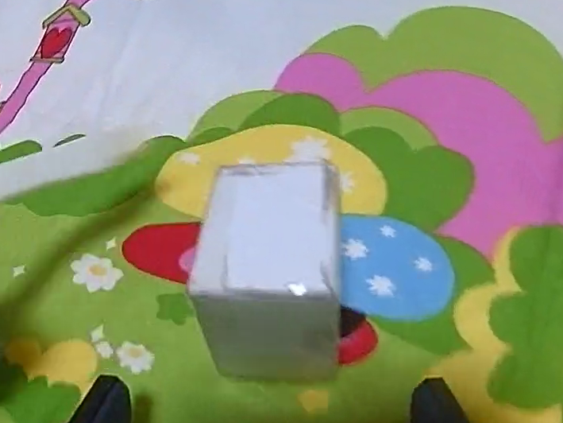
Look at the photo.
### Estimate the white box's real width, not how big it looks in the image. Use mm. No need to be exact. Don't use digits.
thirty-two millimetres

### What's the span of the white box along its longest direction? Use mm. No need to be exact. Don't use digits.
fifty-six millimetres

